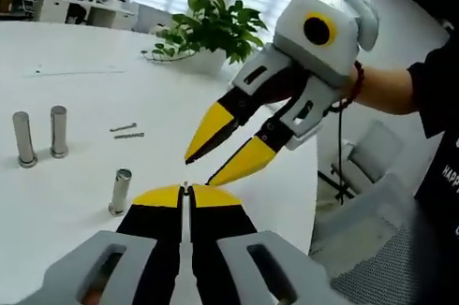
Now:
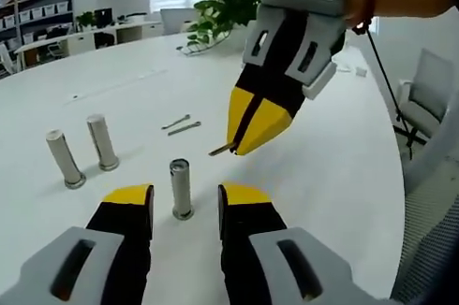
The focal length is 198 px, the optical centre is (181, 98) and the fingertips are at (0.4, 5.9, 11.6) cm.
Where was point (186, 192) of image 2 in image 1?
[123, 196]
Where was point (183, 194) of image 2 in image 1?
[120, 196]
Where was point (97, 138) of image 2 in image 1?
[56, 127]
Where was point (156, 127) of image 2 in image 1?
[105, 128]
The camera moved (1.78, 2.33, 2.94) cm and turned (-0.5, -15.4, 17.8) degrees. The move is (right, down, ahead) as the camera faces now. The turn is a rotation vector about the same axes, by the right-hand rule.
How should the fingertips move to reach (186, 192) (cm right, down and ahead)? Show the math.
Match in image 1: (123, 196)
Lens distortion: too large to triangulate
Depth by eye ≈ 13.8 cm
Right of the camera ≈ 0.4 cm
Down from the camera ≈ 7.2 cm
From the fingertips = (right, down, depth) - fingertips = (0.4, 7.2, 13.8) - (0.4, 5.9, 11.6) = (0.0, 1.3, 2.2) cm
Between the fingers? no
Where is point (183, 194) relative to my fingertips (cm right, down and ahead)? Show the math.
Match in image 1: (120, 196)
Lens distortion: too large to triangulate
Depth by eye ≈ 13.7 cm
Right of the camera ≈ 0.1 cm
Down from the camera ≈ 7.3 cm
From the fingertips = (right, down, depth) - fingertips = (0.1, 7.3, 13.7) - (0.4, 5.9, 11.6) = (-0.3, 1.4, 2.1) cm
Between the fingers? no
